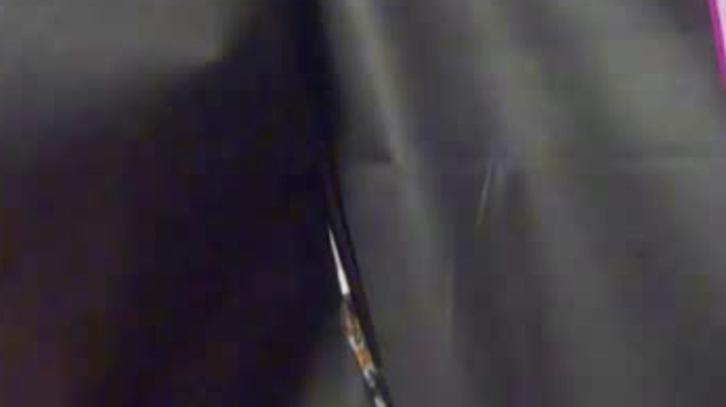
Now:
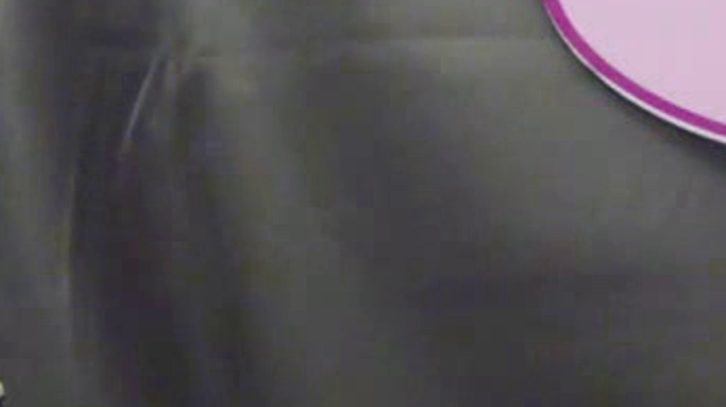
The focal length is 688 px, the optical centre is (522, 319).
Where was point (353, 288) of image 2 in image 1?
[624, 323]
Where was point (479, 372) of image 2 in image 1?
[705, 380]
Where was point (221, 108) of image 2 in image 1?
[534, 205]
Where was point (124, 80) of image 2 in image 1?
[466, 186]
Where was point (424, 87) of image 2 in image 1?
[668, 194]
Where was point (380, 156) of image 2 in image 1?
[642, 238]
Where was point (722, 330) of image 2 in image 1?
out of view
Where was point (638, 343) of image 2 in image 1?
out of view
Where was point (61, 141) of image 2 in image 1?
[426, 226]
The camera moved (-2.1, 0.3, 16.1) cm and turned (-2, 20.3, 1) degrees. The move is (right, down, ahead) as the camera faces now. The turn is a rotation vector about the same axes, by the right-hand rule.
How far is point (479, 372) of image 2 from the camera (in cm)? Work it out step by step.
Match in image 1: (705, 380)
Lens distortion: too large to triangulate
Estimated depth ≈ 31.9 cm
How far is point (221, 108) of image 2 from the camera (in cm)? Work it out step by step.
Match in image 1: (534, 205)
Lens distortion: too large to triangulate
Estimated depth ≈ 26.6 cm
